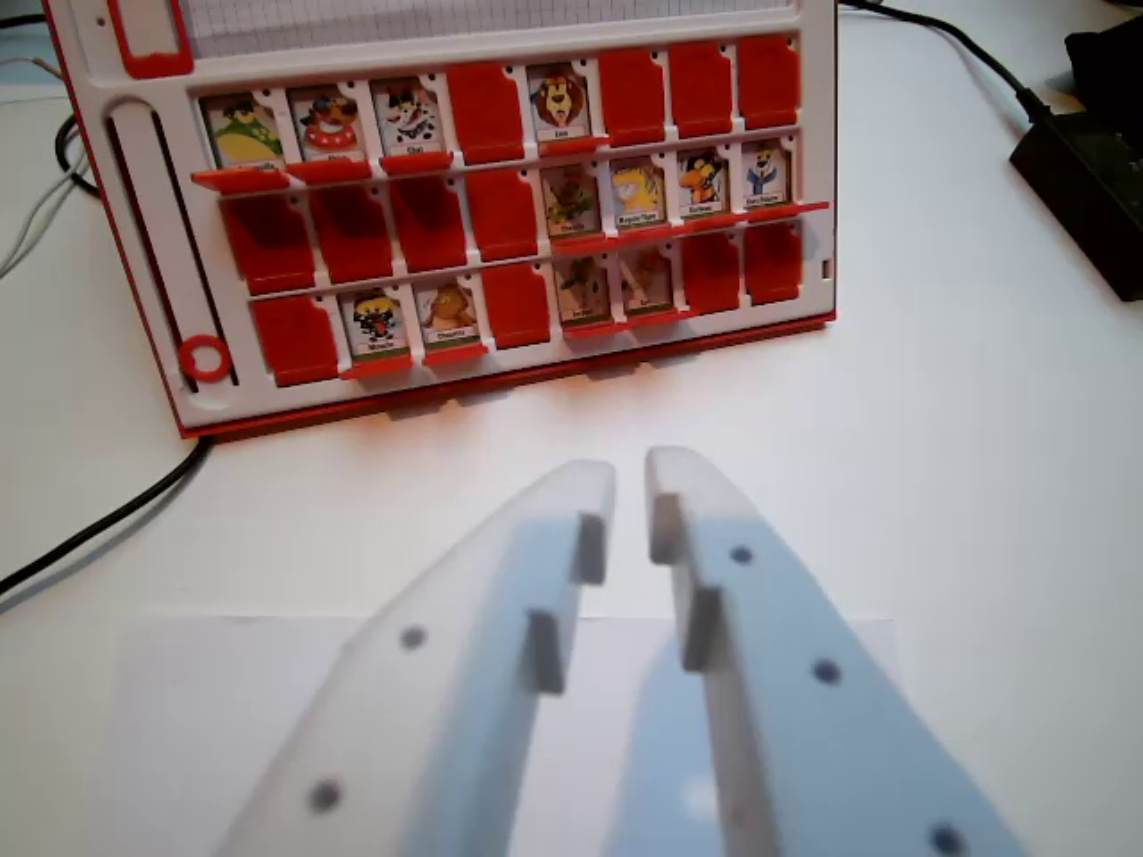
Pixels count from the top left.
How far is the red flap board at pixel column 295, row 334 from me, looking through this camera? Answer in inches. No need to be exact. Use a full sentence.
Answer:
Along the camera's viewing axis, the red flap board at pixel column 295, row 334 is 10 inches out.
I'd like to know the width of the red flap board at pixel column 295, row 334. Answer in inches. No need to be exact. Use a full sentence.
Answer:
For the red flap board at pixel column 295, row 334, the width is 1 inch.
